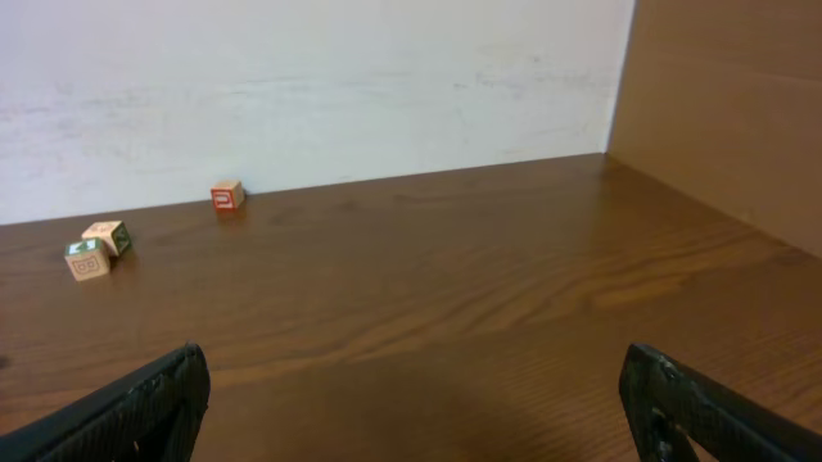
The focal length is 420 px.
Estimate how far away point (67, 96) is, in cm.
47.9
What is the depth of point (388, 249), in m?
0.461
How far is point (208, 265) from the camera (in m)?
0.439
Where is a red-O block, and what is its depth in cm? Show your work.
Pixel: (226, 191)
Endpoints: (212, 198), (243, 192)
Apparent size = sqrt((243 - 212)^2 + (198 - 192)^2) = 32 px
Physical size: about 3.9 cm
Distance = focal length * physical size / apparent size = 420 * 3.9 / 32 = 51.2 cm
